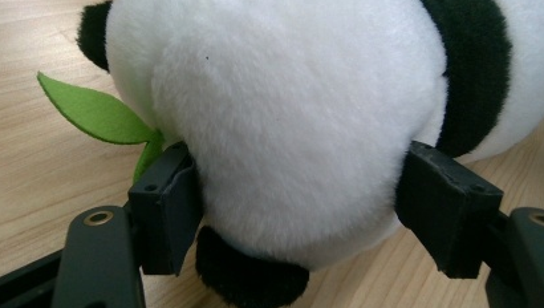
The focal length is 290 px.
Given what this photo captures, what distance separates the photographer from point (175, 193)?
72mm

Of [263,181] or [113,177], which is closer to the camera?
[263,181]

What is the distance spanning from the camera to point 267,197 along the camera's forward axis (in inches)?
3.32

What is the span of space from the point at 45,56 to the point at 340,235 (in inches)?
7.74

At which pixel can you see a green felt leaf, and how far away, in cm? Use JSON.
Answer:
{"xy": [92, 114], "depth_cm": 9.4}

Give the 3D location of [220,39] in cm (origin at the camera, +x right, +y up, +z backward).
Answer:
(-1.4, 3.2, -7.9)

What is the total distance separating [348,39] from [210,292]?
0.109m

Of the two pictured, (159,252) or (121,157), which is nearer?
(159,252)

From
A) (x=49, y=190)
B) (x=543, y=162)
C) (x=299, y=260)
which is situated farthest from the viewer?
(x=543, y=162)

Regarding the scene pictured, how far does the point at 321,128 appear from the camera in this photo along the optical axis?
8.0 centimetres

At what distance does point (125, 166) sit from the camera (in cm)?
14.2

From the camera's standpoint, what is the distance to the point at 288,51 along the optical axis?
0.255 feet

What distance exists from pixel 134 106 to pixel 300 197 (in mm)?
67

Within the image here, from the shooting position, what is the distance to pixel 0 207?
115 millimetres

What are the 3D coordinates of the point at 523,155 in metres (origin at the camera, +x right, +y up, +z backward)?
(0.226, -0.002, -0.260)

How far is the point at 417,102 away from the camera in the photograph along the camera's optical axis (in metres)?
0.087

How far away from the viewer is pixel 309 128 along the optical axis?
3.13 inches

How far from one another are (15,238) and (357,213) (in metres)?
0.129
